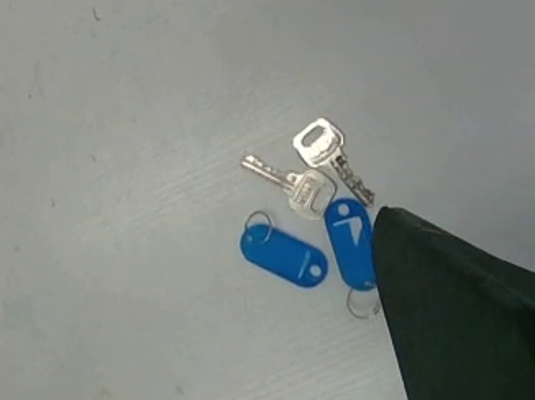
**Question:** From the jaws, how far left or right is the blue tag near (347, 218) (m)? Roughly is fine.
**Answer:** 0.09 metres to the right

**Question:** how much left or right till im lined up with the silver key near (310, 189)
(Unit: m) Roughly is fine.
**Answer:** 0.07 metres to the right

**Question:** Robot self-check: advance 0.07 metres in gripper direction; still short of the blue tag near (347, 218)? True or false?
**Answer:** true

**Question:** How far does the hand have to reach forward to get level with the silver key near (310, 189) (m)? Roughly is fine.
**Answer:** 0.12 metres

